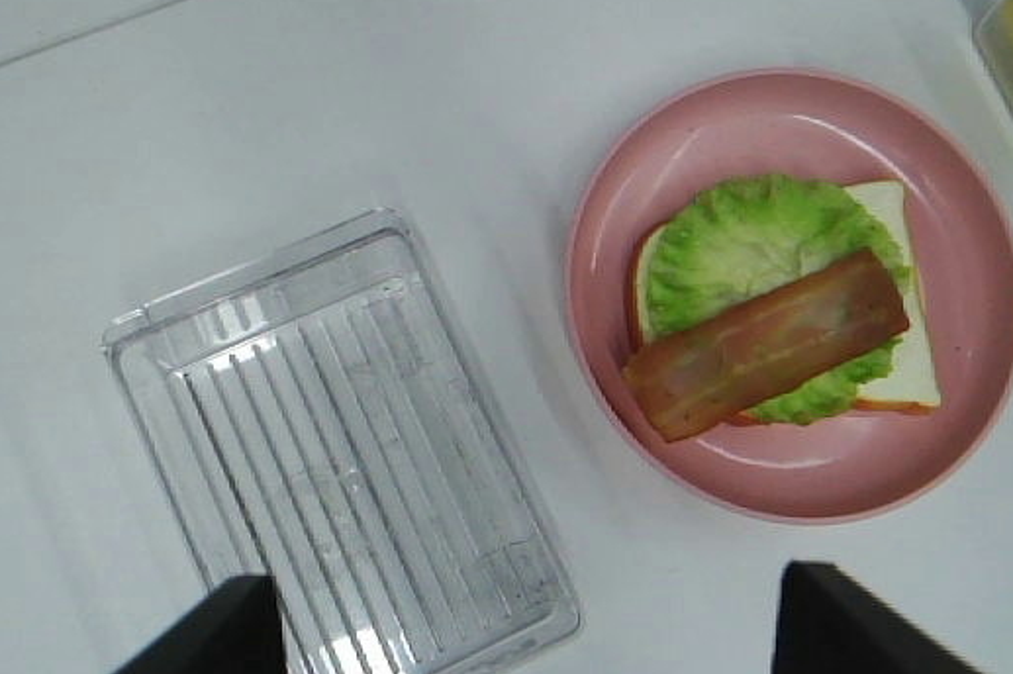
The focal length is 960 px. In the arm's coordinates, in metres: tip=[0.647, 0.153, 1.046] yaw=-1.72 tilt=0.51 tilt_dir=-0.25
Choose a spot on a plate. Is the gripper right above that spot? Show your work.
Plate: pixel (804, 122)
Where the gripper would land: (467, 556)
Offset right in the picture ≈ 0.156 m
Offset up in the picture ≈ 0.206 m
Picture right, in the arm's axes = (cos(yaw), sin(yaw)) = (cos(-1.72), sin(-1.72)) = (-0.149, -0.989)
Picture up, in the arm's axes = (-sin(yaw), cos(yaw)) = (0.989, -0.149)
Move = offset right × picture right + offset up × picture up = 0.156 × (-0.149, -0.989) + 0.206 × (0.989, -0.149) = (0.180, -0.185) m
New position = tip + move = (0.647, 0.153) + (0.180, -0.185) = (0.827, -0.032) m
Length of the move = √(0.180² + (-0.185)²) = 0.258 m
Lined up (within 0.02 m)? 0.258 ≥ 0.02, so no
